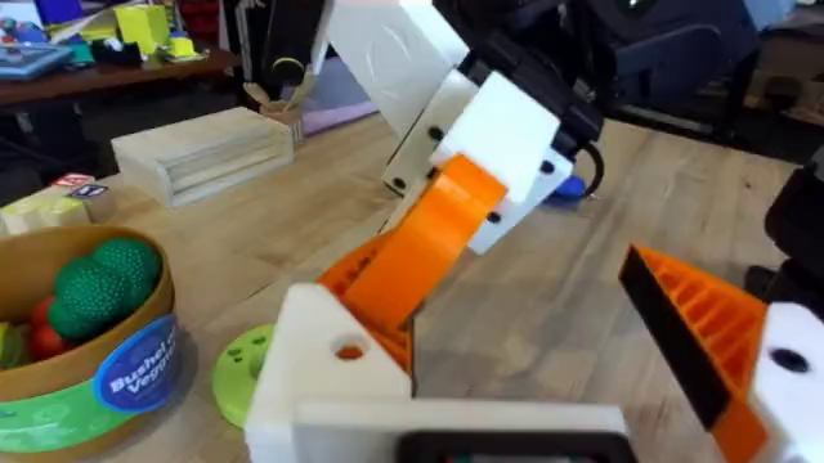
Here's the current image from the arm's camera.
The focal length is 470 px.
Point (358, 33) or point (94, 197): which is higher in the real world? point (358, 33)
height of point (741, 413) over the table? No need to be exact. 9 in
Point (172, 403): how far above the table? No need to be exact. 0 in
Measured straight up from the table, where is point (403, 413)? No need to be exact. 9 in
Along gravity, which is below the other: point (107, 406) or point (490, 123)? point (107, 406)
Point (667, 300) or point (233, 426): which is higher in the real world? point (667, 300)
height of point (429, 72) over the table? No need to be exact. 9 in
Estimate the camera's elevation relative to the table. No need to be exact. 12 in
